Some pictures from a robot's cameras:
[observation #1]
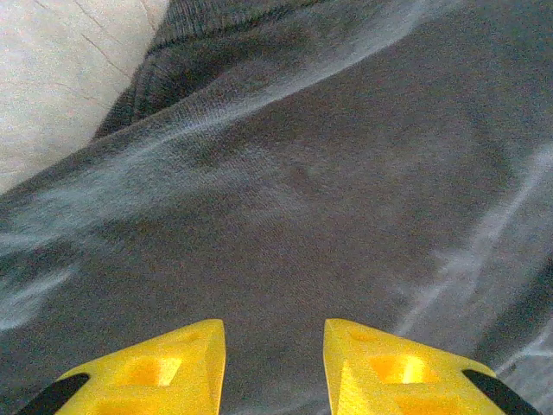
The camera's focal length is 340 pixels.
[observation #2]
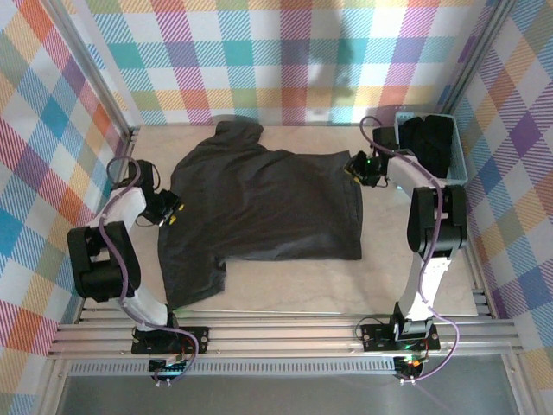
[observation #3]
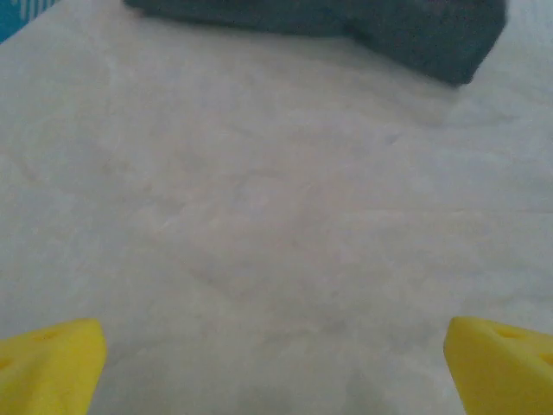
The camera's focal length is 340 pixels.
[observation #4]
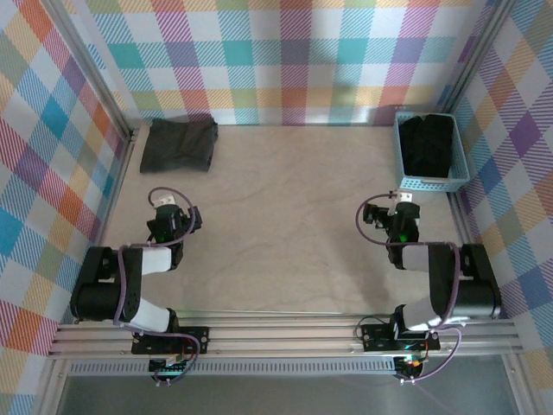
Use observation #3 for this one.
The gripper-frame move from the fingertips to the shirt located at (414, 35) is 0.091 metres to the right, 0.078 metres up and 0.173 metres forward.
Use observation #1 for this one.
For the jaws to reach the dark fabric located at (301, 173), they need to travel 0.011 metres to the right, 0.028 metres up and 0.053 metres forward.
